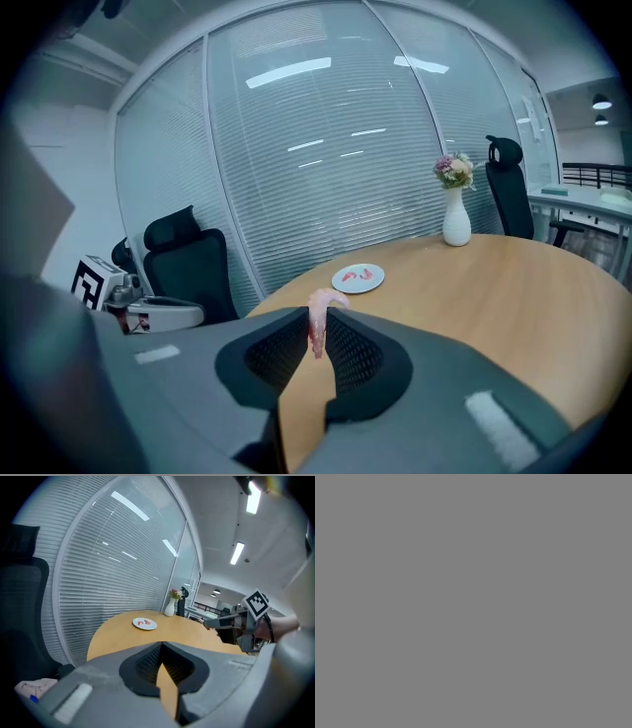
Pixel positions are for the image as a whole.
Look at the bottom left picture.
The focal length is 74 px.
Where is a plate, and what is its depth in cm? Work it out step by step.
Position in the image: (144, 623)
Endpoints: (132, 621), (156, 626)
Apparent span = √((156 - 132)² + (626 - 621)²) = 25 px
Real span ≈ 16.5 cm
Distance from the camera = focal length × real span / apparent span = 74 × 16.5 / 25 = 48.8 cm
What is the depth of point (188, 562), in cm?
143.3
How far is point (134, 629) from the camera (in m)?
0.410
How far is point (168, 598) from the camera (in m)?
1.140
